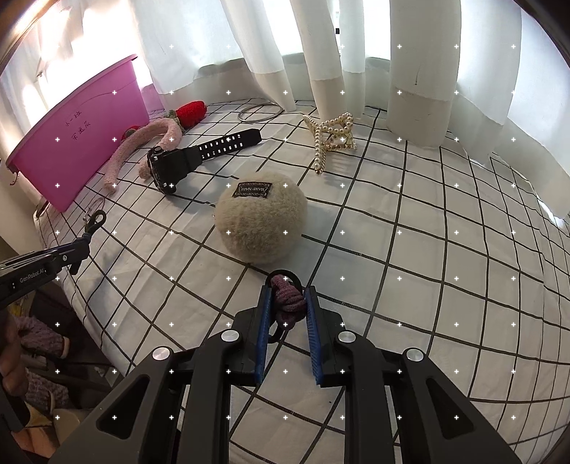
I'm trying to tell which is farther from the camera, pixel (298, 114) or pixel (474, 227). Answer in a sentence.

Comparing how far pixel (298, 114) and pixel (474, 227) are from the camera, the farther is pixel (298, 114).

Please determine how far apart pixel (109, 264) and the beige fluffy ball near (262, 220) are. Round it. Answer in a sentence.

The straight-line distance between pixel (109, 264) and the beige fluffy ball near (262, 220) is 0.19 m.

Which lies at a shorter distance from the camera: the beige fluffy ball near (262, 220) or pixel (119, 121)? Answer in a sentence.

Between the beige fluffy ball near (262, 220) and pixel (119, 121), the one closer to the camera is the beige fluffy ball near (262, 220).

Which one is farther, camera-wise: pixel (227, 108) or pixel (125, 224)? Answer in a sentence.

Checking pixel (227, 108) against pixel (125, 224), the farther from the camera turns out to be pixel (227, 108).

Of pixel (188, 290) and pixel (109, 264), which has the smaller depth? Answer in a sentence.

Pixel (188, 290) and pixel (109, 264) differ in depth, and the closer of them is pixel (188, 290).

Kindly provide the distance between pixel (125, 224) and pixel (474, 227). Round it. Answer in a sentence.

As the crow flies, pixel (125, 224) to pixel (474, 227) is 0.37 m.

